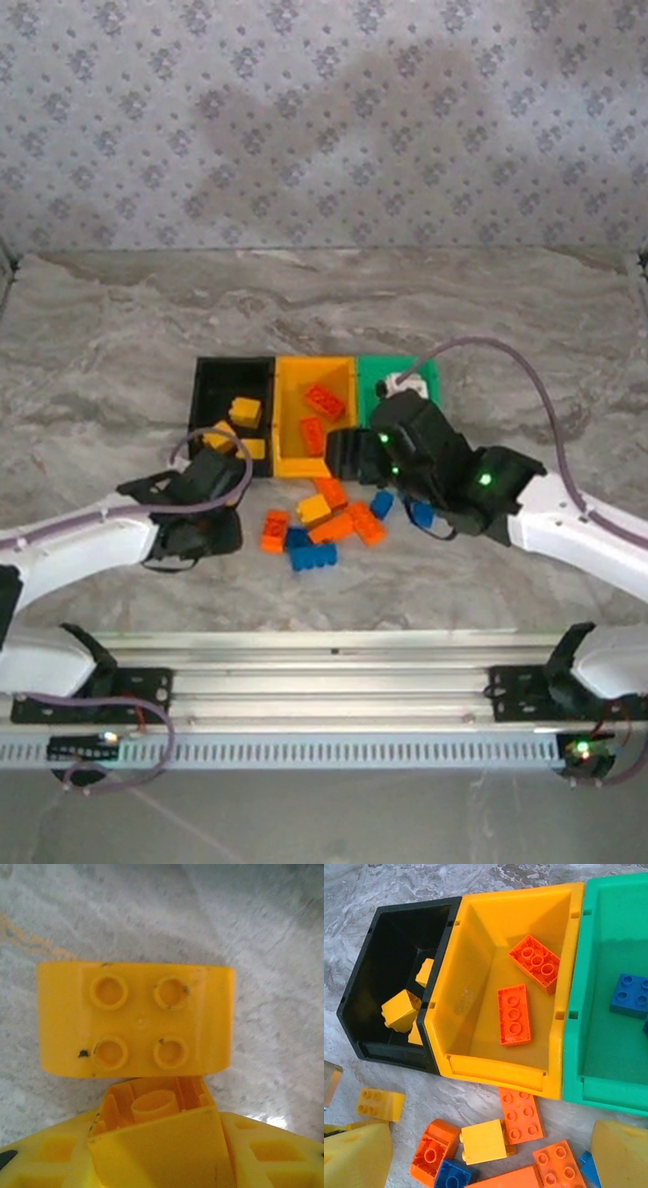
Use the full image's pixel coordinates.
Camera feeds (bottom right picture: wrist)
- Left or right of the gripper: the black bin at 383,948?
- Left!
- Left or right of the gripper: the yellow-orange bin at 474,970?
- Left!
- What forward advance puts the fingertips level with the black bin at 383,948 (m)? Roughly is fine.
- Around 0.28 m forward.
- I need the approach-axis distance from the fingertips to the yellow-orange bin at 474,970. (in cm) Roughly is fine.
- About 23 cm.
